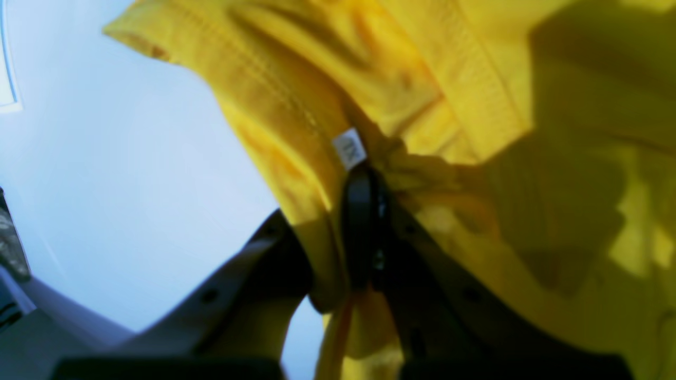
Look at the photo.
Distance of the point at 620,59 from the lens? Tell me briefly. Roughly 8.2 cm.
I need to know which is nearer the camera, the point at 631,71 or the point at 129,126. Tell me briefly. The point at 631,71 is nearer the lens.
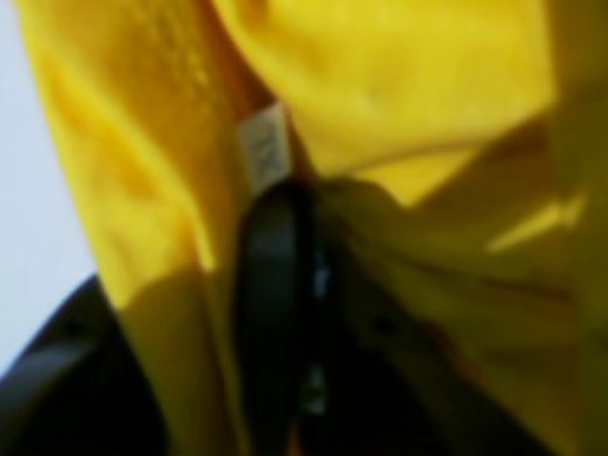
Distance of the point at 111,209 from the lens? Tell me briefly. Roughly 8.9 cm.
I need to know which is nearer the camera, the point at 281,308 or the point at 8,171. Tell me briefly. The point at 281,308 is nearer the lens.
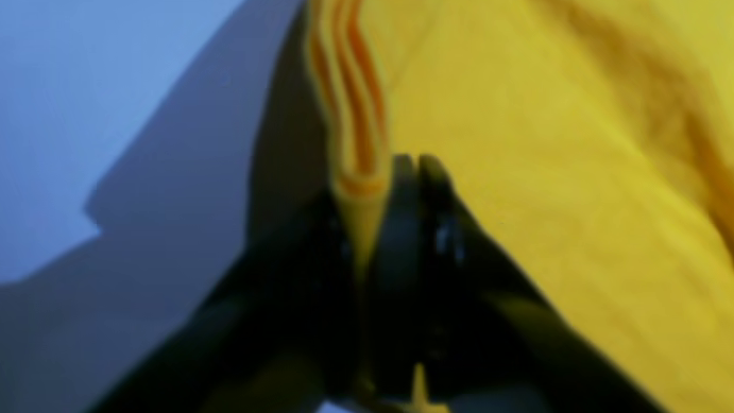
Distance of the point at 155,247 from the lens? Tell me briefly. Roughly 11.7 cm.
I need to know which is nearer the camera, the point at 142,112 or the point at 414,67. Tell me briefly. The point at 142,112 is nearer the lens.
